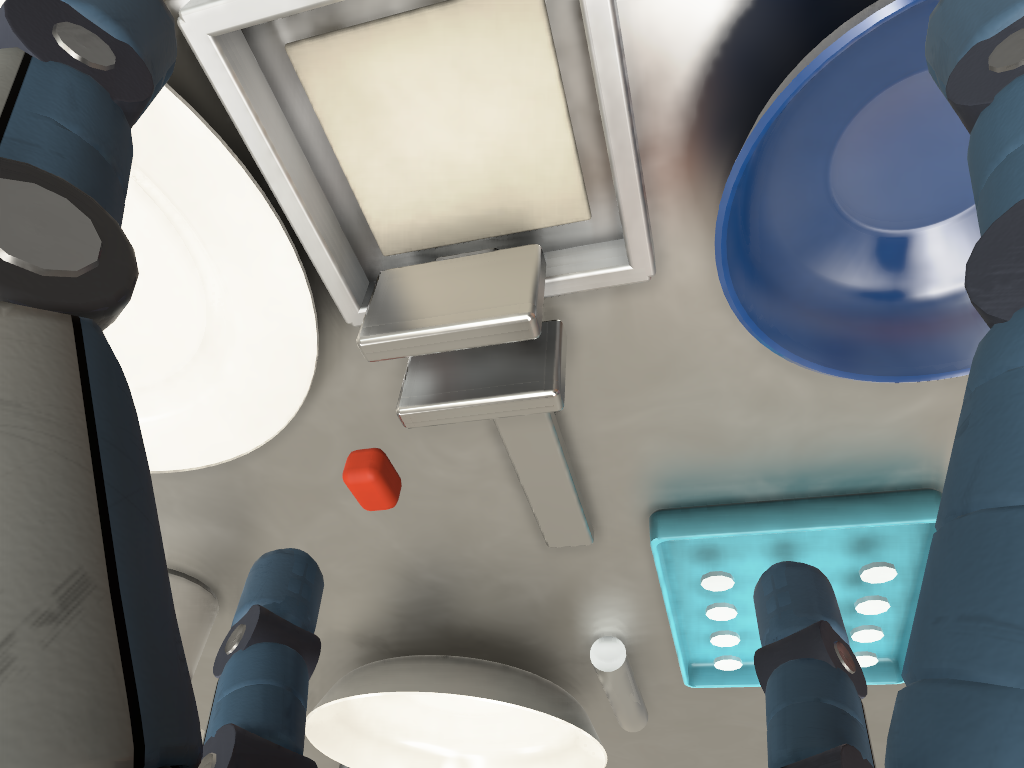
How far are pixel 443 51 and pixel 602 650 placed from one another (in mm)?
451

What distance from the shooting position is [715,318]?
318mm

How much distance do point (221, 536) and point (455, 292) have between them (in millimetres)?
317

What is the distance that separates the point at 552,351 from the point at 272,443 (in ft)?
0.654

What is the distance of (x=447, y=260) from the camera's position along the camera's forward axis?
0.288 m

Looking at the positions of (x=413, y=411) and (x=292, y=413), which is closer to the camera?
(x=413, y=411)

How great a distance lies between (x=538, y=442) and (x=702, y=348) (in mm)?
97

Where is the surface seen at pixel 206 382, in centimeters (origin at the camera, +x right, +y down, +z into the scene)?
(-15.3, -0.1, 35.8)

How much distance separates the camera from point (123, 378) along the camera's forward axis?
6.1 centimetres

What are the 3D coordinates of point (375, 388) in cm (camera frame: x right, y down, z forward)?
(-7.1, 0.2, 37.0)

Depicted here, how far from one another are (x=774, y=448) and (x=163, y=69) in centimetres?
34.5

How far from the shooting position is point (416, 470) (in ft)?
1.375

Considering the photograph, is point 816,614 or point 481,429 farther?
point 481,429

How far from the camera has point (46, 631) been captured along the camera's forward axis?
0.044m

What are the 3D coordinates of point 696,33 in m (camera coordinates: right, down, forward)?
(0.060, -0.114, 0.233)

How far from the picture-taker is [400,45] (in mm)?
240

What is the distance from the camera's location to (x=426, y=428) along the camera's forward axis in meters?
0.390

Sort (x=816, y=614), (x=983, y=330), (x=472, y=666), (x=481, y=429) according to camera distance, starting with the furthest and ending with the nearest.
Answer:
(x=472, y=666) → (x=481, y=429) → (x=983, y=330) → (x=816, y=614)

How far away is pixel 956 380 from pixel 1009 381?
0.325 m

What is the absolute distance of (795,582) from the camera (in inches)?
6.43

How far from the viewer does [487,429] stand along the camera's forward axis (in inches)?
15.22

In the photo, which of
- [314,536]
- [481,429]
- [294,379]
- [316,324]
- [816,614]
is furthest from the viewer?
[314,536]

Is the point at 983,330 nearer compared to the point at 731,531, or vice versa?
the point at 983,330
